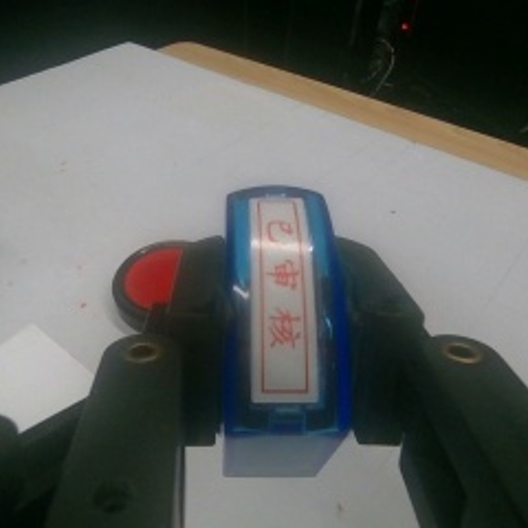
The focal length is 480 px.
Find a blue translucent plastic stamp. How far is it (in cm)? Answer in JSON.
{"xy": [289, 361], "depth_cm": 8.4}
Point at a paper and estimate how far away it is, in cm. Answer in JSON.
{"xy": [27, 379], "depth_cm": 24.2}
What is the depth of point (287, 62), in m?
1.513
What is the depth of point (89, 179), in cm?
37.9
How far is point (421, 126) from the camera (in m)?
0.486
